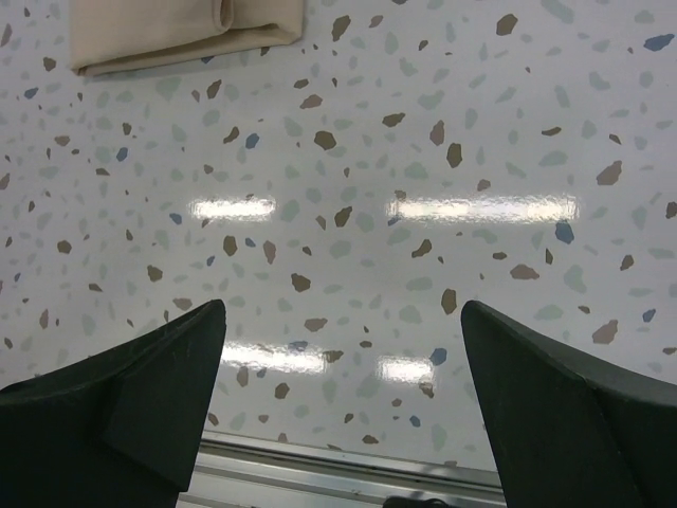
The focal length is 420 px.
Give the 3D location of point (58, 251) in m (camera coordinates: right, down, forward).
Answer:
(-0.305, -0.010, 0.435)

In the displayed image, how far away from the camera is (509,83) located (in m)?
0.332

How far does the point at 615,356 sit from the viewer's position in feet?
1.002

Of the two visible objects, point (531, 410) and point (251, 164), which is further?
point (251, 164)

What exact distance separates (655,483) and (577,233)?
0.291m

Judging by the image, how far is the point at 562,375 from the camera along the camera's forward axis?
8.2 cm

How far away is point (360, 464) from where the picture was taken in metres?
0.348

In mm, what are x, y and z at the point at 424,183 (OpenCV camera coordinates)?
(64, -64, 345)

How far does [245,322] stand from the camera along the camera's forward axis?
0.378 m

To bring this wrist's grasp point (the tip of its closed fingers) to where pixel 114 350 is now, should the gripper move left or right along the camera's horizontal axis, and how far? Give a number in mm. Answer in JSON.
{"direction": "left", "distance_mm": 54}

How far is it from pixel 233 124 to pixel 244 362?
0.726 feet

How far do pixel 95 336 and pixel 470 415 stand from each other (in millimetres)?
368

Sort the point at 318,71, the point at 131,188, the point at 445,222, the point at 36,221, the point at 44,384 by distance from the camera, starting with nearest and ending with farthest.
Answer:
the point at 44,384, the point at 445,222, the point at 318,71, the point at 131,188, the point at 36,221

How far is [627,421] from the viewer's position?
6.3 cm

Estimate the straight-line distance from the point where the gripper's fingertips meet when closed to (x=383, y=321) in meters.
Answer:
0.204

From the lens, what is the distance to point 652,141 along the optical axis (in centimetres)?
30.5

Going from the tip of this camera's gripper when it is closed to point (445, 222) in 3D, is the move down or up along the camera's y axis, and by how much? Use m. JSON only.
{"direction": "up", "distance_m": 0.049}

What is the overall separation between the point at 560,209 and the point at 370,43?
211 mm

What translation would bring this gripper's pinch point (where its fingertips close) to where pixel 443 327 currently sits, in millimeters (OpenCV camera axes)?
(80, 36, 187)

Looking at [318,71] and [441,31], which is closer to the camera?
[441,31]

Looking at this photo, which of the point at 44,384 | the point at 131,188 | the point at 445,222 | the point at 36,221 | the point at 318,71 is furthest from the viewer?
the point at 36,221

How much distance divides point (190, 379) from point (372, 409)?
10.08 inches

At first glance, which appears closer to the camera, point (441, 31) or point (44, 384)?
point (44, 384)

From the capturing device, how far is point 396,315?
0.345 metres

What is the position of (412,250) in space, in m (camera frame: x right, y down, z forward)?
(0.054, -0.009, 0.345)

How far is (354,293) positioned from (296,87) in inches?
7.62

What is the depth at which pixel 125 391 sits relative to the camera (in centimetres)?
8.3
